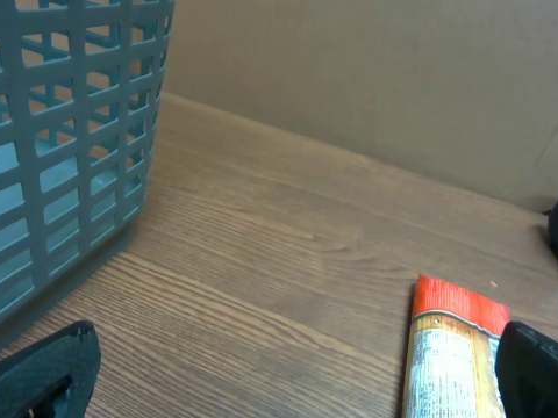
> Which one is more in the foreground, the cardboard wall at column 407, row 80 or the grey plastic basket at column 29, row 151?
grey plastic basket
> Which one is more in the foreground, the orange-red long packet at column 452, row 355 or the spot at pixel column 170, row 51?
orange-red long packet at column 452, row 355
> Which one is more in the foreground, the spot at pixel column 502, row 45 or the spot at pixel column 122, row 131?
spot at pixel column 122, row 131
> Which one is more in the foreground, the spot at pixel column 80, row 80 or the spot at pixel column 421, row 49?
spot at pixel column 80, row 80
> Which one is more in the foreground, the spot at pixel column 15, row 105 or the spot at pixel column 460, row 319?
spot at pixel column 15, row 105
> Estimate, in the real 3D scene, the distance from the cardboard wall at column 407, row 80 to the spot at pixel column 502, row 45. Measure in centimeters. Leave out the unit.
12.8
